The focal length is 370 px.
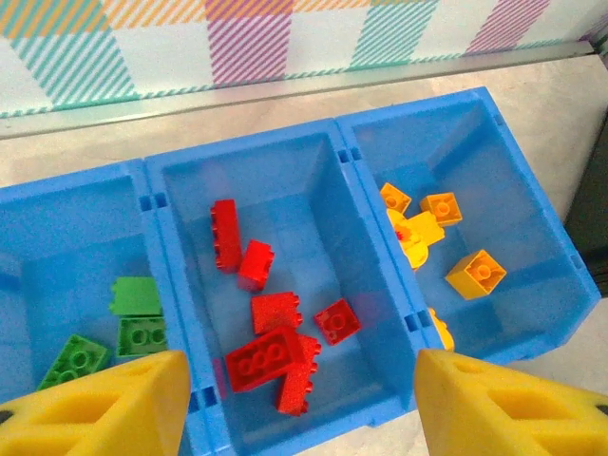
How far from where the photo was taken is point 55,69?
1.196 feet

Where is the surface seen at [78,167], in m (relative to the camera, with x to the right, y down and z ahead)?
(-0.225, -0.063, 0.378)

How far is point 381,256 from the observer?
0.896 feet

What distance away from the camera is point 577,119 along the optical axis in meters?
0.498

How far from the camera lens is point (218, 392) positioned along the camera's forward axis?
0.229 meters

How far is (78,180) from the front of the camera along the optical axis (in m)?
0.258

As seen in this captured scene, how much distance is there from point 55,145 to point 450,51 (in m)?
0.505

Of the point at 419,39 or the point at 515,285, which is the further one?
the point at 419,39

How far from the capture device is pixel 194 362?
0.762 feet

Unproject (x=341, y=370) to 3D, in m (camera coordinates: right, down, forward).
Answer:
(0.040, 0.132, 0.347)

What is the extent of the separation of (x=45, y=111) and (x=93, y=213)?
0.201 metres

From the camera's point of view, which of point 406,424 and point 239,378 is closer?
point 239,378

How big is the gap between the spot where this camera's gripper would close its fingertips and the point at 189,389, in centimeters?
2.9

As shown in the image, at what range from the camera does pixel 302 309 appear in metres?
0.361

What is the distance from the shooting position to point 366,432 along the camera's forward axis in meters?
0.336

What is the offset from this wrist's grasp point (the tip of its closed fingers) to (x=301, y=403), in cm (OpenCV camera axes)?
(0.2, 10.7, 21.1)

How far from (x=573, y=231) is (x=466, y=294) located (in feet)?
0.485

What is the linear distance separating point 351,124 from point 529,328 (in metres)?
0.254

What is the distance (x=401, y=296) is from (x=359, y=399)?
12.2 centimetres

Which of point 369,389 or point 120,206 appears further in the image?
point 369,389

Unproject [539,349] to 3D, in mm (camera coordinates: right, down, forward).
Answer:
(213, 106, 327)

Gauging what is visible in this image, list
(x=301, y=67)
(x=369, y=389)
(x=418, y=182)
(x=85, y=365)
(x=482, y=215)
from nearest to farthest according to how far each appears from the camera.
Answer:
(x=85, y=365) < (x=369, y=389) < (x=482, y=215) < (x=418, y=182) < (x=301, y=67)

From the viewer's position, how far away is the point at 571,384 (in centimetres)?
37.8

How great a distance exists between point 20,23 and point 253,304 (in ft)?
1.020

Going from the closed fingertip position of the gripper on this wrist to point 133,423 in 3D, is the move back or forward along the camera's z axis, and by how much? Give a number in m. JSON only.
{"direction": "back", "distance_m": 0.029}

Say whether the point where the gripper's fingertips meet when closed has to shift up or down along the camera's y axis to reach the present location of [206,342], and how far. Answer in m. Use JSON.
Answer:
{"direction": "down", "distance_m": 0.040}

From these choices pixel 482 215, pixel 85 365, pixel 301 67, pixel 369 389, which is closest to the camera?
pixel 85 365
